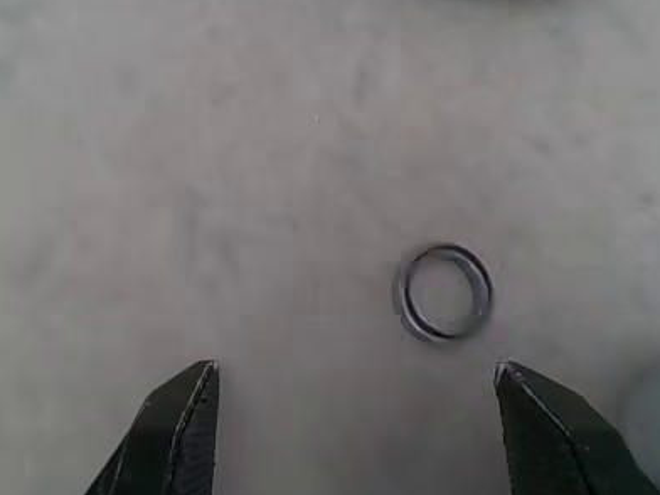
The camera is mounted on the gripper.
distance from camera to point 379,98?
Depth: 0.122 m.
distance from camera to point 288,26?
Depth: 0.121 m.
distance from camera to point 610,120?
Depth: 0.134 m.
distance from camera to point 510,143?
Depth: 0.127 m.
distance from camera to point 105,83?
Depth: 0.110 m.
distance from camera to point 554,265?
Depth: 0.123 m.
